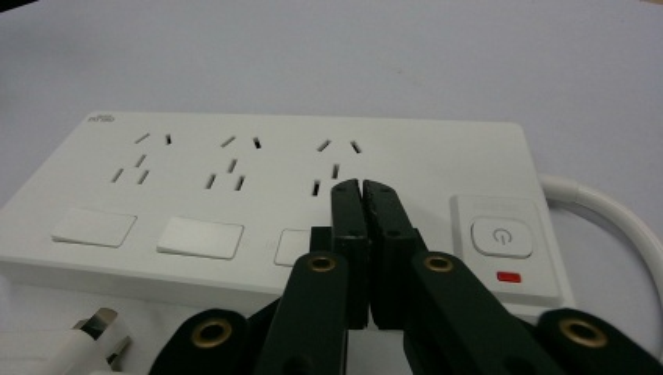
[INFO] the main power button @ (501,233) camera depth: 11 cm
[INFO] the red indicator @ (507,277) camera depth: 10 cm
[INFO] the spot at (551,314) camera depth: 6 cm
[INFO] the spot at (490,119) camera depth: 18 cm
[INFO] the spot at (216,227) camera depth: 12 cm
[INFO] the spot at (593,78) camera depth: 20 cm
